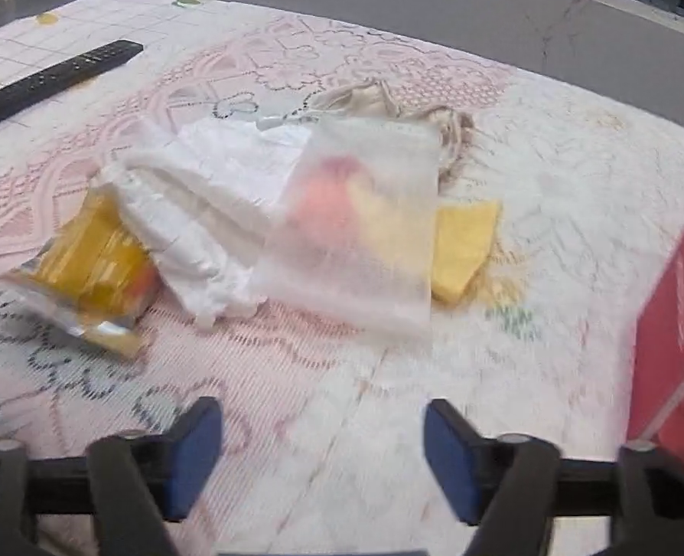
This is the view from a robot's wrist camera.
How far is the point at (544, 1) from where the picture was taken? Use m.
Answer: Its depth is about 1.390 meters.
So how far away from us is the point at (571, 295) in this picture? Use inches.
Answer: The point at (571, 295) sits about 12.4 inches away.
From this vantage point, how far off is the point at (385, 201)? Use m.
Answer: The depth is 0.307 meters.
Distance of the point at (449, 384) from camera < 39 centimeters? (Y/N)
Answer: Y
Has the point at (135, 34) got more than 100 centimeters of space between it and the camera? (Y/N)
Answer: N
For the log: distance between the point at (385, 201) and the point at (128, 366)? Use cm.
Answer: It comes to 15.7 centimeters.
